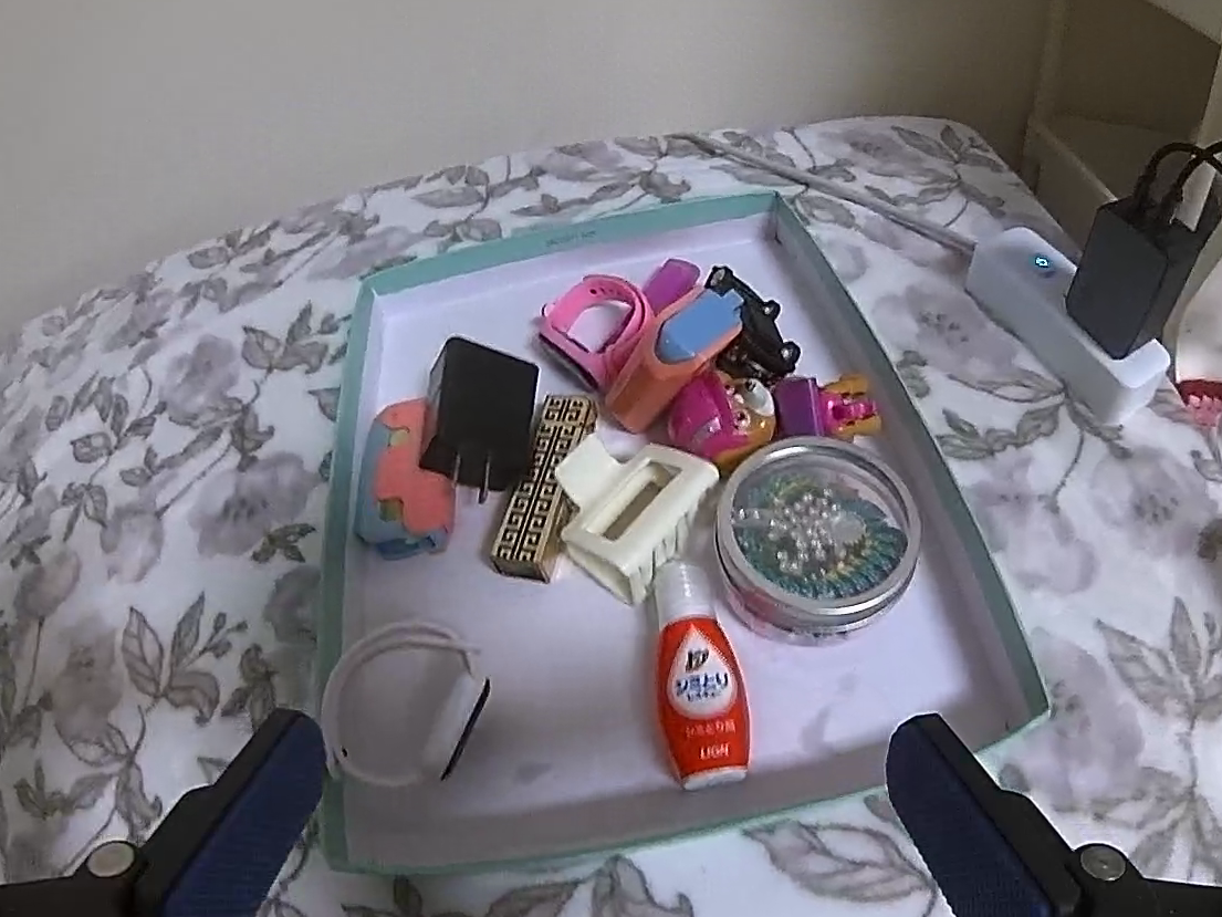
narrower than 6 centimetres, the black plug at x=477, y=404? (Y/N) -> Y
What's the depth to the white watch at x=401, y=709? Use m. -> 0.198
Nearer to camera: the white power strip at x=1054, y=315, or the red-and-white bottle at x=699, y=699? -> red-and-white bottle
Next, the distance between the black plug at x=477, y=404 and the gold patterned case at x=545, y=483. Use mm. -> 41
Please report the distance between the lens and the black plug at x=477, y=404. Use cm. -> 25.6
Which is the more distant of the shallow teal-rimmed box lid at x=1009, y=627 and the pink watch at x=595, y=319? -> pink watch
